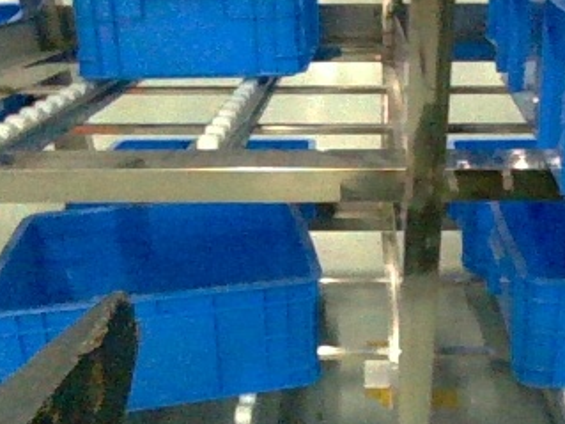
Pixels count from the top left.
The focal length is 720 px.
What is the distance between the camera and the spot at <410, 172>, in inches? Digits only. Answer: 26.4
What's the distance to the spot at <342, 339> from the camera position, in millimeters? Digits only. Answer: 1432
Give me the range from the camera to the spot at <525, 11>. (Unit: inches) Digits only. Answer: 26.4
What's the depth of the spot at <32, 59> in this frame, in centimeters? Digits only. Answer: 131.2
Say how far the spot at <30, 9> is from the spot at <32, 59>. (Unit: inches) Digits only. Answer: 4.2
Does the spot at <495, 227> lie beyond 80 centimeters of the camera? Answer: yes
